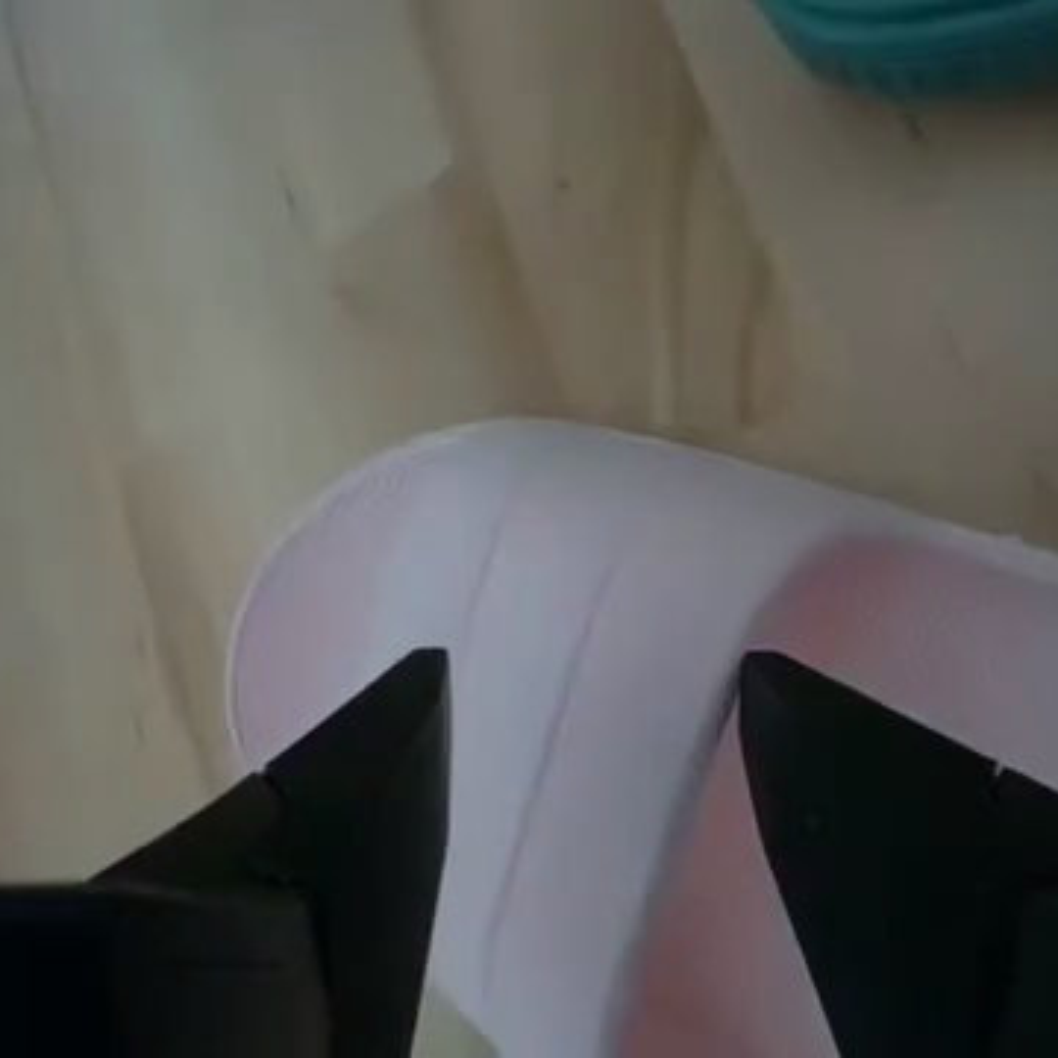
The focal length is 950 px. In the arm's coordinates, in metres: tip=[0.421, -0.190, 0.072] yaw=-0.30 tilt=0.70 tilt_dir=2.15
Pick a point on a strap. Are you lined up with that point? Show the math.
Strap: at (580, 765)
Spot straight below the gripper: (678, 688)
Offset right in the image ~ -0.015 m
Offset up in the image ~ -0.012 m
Image right, in the arm's axes = (cos(yaw), sin(yaw)) = (cos(-0.30), sin(-0.30)) = (0.955, -0.296)
Image up, in the arm's axes = (-sin(yaw), cos(yaw)) = (0.296, 0.955)
Move = offset right * image right + offset up * image up = -0.015 * (0.955, -0.296) + (-0.012) * (0.296, 0.955) = (-0.018, -0.007) m
Target = tip + move = (0.421, -0.190) + (-0.018, -0.007) = (0.403, -0.197) m
Length of the move = sqrt((-0.018)**2 + (-0.007)**2) = 0.019 m
Lined up (within 0.02 m)? 0.019 < 0.02, so yes
